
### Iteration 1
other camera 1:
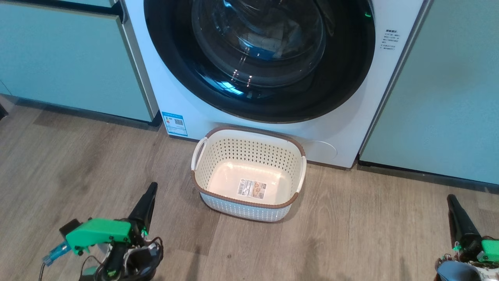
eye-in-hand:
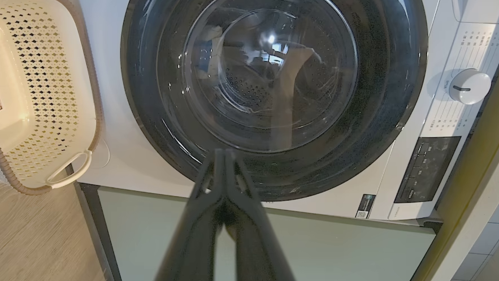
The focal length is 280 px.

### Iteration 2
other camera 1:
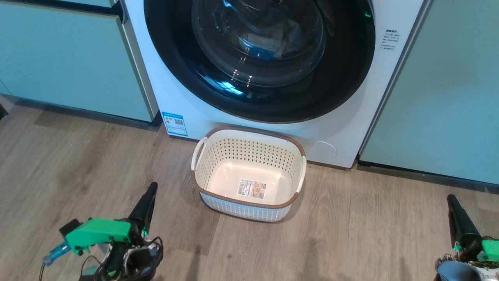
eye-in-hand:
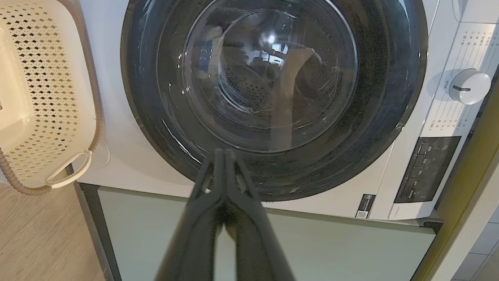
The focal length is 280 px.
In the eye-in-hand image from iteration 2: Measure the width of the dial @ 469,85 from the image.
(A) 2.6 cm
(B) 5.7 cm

B

